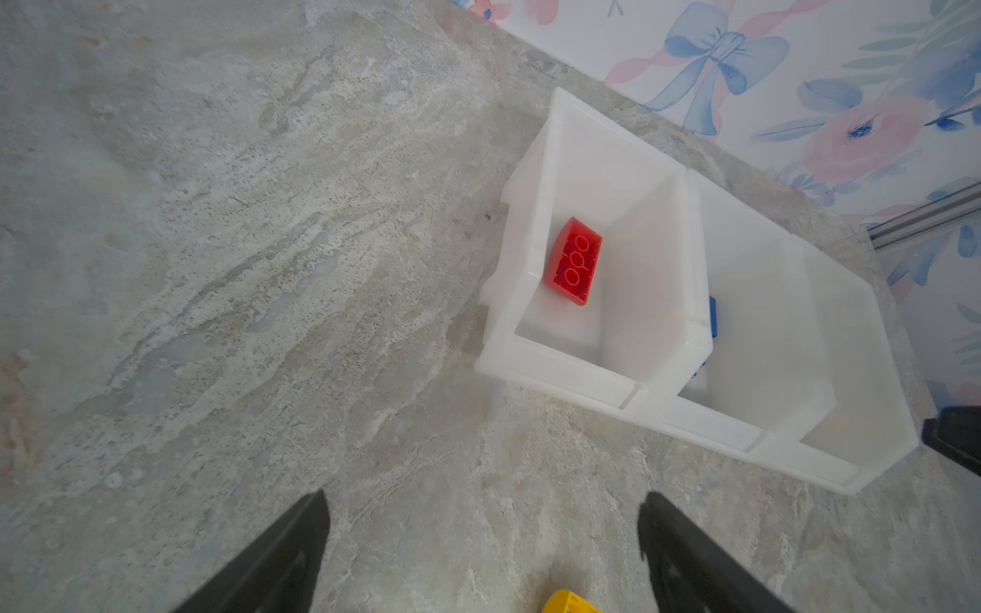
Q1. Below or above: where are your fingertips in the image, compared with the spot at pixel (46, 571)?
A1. above

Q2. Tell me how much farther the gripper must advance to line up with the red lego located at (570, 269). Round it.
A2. around 19 centimetres

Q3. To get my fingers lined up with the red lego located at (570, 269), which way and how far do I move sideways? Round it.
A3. right 7 centimetres

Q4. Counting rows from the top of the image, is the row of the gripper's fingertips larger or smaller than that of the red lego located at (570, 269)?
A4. larger

